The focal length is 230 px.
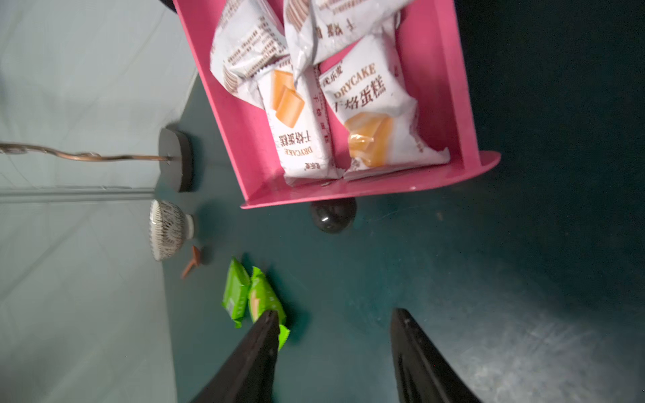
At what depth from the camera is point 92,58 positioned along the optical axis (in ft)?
1.28

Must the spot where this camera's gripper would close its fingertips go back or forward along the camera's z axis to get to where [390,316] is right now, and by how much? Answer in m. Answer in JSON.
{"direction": "forward", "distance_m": 0.069}

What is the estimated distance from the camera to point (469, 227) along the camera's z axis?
132 mm

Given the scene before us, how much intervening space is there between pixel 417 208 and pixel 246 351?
0.12 m

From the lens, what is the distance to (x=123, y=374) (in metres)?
0.59

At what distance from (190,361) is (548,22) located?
670 millimetres

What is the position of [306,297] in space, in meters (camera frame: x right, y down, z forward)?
(-0.021, 0.094, 0.226)

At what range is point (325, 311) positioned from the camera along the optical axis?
0.683ft

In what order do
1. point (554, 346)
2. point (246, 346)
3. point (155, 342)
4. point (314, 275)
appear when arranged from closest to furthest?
point (246, 346) < point (554, 346) < point (314, 275) < point (155, 342)

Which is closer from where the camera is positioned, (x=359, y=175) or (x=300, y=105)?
(x=359, y=175)

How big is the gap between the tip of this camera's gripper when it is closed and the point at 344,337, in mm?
117

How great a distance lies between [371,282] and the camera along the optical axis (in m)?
0.17

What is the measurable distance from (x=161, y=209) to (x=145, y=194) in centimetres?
43.3

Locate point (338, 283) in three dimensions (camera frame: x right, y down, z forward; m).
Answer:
(0.010, 0.071, 0.198)

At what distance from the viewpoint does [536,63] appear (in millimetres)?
112

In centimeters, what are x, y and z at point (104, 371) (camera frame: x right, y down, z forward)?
(-57.1, 41.5, 57.5)

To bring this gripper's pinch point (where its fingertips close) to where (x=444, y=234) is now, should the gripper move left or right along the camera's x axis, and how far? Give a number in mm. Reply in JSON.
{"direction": "right", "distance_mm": 72}

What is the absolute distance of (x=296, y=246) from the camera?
23.8cm

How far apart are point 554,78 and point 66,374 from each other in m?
0.96

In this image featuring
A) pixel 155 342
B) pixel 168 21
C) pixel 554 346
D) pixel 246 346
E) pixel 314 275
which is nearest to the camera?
pixel 246 346

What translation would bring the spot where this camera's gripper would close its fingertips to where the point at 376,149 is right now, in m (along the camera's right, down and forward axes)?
(0.022, -0.071, 0.010)

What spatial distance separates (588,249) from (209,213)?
0.45 metres

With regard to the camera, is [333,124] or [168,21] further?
[168,21]

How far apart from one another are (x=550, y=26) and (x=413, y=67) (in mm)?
68

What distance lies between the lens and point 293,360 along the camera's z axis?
0.786 feet

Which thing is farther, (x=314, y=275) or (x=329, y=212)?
(x=314, y=275)

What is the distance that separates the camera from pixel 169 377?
25.50 inches
